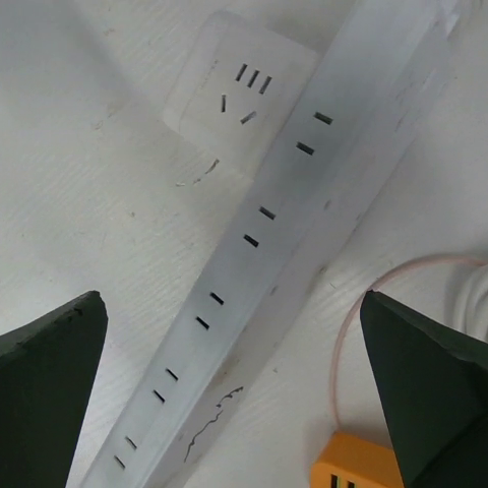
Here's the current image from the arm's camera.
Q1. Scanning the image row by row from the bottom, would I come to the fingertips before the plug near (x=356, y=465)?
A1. nope

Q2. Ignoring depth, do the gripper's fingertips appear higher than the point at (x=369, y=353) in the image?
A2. yep

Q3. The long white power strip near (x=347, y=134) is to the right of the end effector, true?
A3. yep

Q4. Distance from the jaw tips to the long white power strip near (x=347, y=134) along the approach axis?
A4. 4.7 cm

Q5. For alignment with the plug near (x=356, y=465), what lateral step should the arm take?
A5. 6.6 cm to the right

